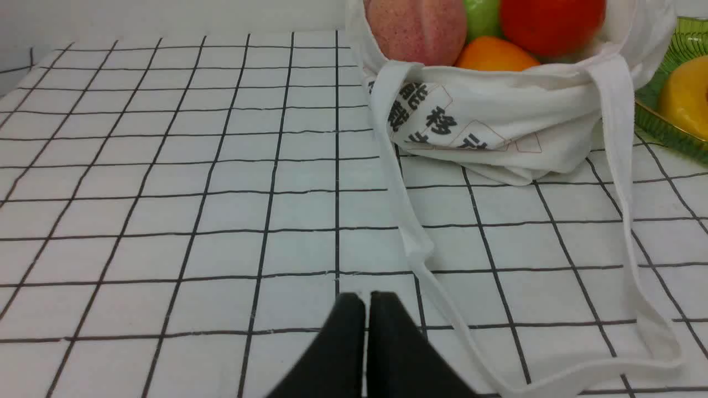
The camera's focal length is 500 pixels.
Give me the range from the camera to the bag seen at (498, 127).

roughly 329 mm

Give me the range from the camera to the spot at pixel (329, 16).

roughly 549 mm

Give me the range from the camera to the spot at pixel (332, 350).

roughly 88 mm

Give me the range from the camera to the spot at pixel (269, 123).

roughly 424 mm

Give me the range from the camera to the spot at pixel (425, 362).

roughly 84 mm

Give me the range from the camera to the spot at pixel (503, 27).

roughly 389 mm

